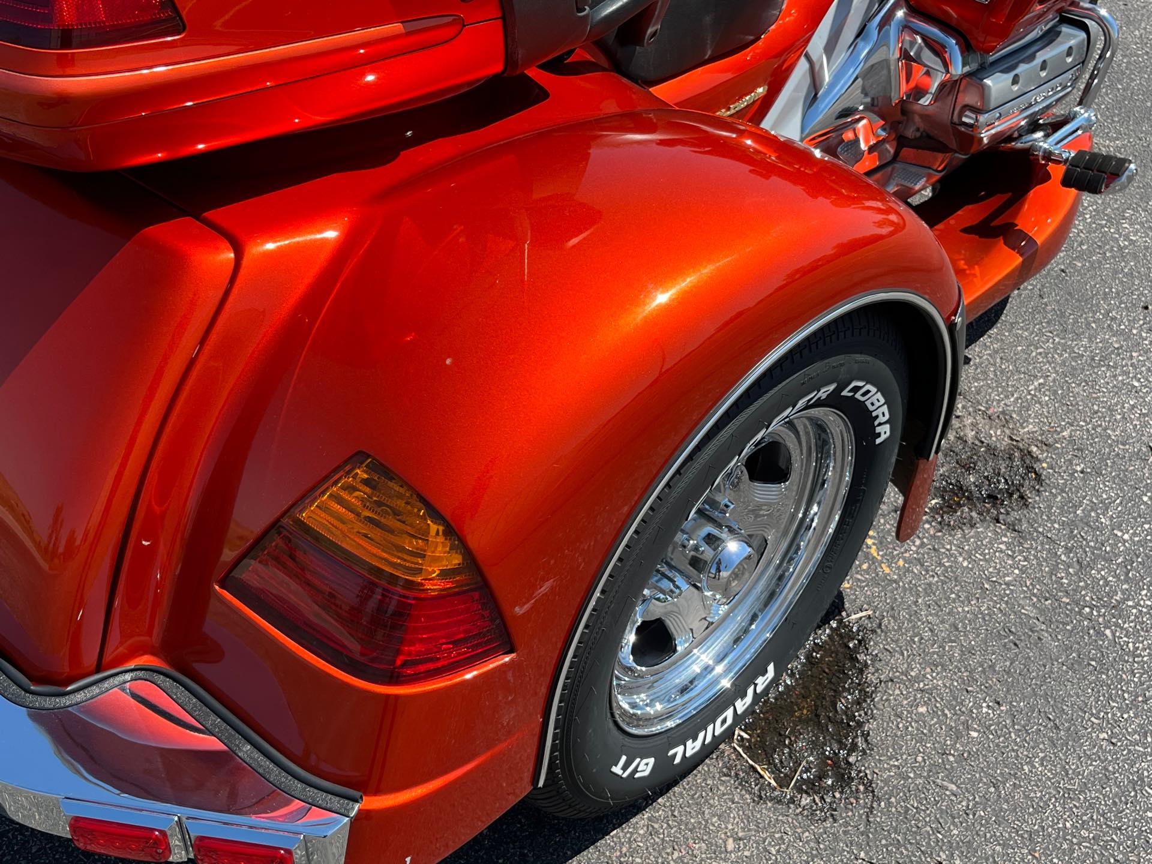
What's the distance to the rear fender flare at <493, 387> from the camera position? The camera is 120.9 centimetres from the rear fender flare at <493, 387>.
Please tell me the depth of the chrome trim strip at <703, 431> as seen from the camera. 132.1 centimetres from the camera.
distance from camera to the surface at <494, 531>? Looks like 120.9 centimetres.
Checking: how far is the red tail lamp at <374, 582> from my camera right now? Somewhere near 121.2 centimetres.
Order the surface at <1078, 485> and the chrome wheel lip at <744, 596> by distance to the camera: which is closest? The chrome wheel lip at <744, 596> is closest.
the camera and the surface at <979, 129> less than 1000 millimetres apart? no
